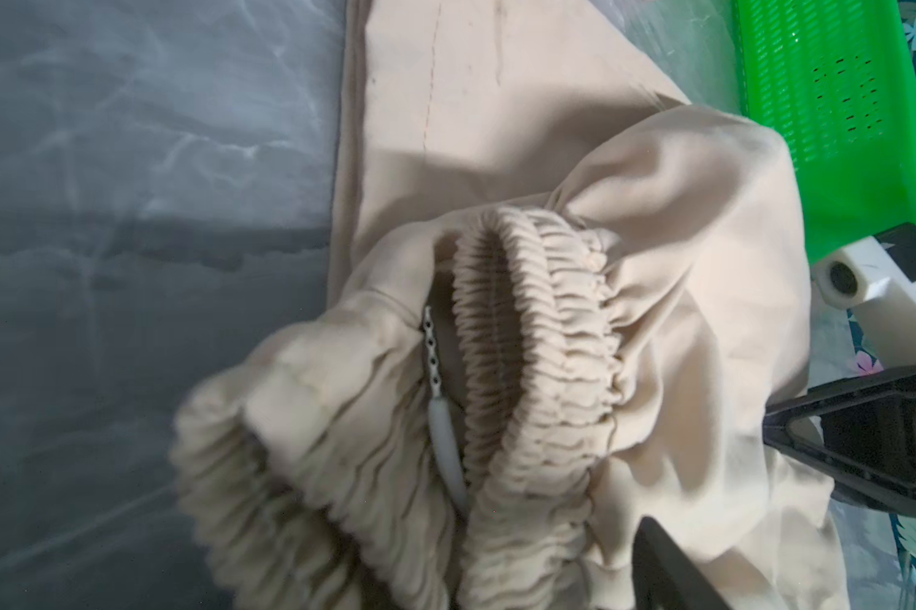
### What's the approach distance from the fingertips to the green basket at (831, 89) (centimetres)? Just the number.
25.5

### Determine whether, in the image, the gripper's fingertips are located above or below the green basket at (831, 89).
below

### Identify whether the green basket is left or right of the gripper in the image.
right

